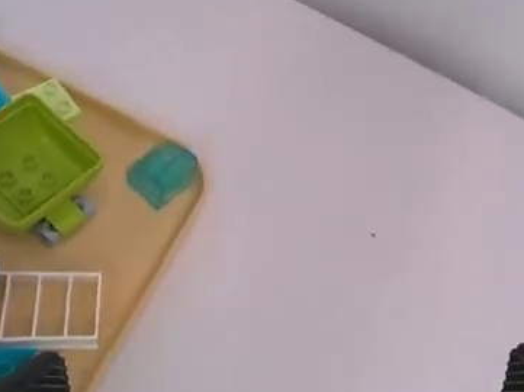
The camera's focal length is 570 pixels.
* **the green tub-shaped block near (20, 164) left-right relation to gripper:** Left.
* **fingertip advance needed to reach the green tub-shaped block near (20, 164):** 23.4 cm.
